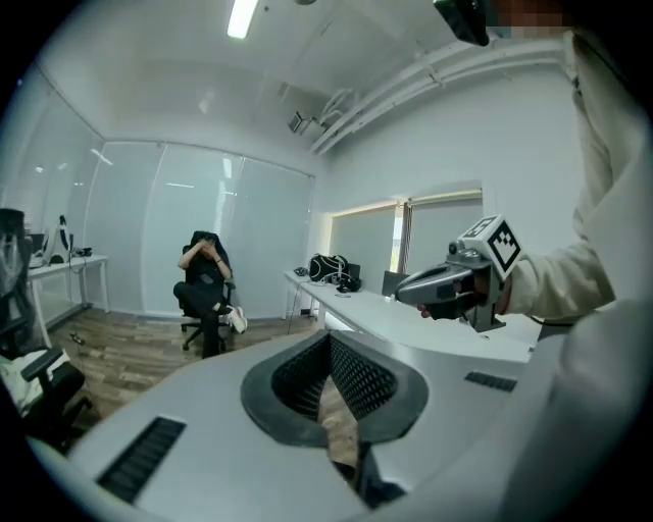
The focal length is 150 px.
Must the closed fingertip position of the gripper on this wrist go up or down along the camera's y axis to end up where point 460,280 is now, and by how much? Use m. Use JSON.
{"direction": "up", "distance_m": 0.024}

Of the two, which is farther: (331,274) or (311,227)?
(311,227)

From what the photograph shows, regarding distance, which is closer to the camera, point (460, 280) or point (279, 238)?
point (460, 280)

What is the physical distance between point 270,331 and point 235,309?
2.925 feet

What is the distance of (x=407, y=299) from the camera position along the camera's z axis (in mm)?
207

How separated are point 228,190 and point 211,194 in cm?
22.4

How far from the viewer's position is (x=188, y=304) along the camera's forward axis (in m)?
0.857

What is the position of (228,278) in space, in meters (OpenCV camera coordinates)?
(-1.114, 0.224, 1.519)

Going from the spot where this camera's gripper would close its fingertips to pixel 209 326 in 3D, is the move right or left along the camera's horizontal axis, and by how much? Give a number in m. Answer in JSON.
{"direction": "left", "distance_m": 0.876}

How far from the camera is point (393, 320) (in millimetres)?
877

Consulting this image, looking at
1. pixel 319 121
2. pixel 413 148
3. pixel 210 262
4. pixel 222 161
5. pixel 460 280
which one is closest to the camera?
pixel 460 280

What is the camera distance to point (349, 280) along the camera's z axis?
1.585 metres

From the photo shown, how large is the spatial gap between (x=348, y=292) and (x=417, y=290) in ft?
4.224

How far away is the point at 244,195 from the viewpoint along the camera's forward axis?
188.7 centimetres

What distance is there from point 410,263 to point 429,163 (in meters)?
0.958

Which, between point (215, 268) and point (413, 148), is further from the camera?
point (215, 268)

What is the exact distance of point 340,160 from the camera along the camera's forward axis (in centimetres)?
232.5

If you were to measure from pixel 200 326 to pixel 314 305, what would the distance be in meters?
1.744

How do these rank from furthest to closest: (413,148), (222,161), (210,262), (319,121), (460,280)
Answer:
(319,121)
(222,161)
(210,262)
(413,148)
(460,280)

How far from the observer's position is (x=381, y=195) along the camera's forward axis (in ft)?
5.156

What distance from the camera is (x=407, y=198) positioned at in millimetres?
1403

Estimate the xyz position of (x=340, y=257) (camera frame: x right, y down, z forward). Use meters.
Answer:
(0.133, -0.015, 1.746)

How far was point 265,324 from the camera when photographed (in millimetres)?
1991

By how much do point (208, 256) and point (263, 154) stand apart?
5.410ft

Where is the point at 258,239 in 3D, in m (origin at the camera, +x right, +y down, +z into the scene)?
(-0.996, -0.280, 2.066)

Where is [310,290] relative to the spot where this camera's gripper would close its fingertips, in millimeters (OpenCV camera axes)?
(-173, 237, 1280)

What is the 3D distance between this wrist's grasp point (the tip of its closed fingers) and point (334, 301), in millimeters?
1082
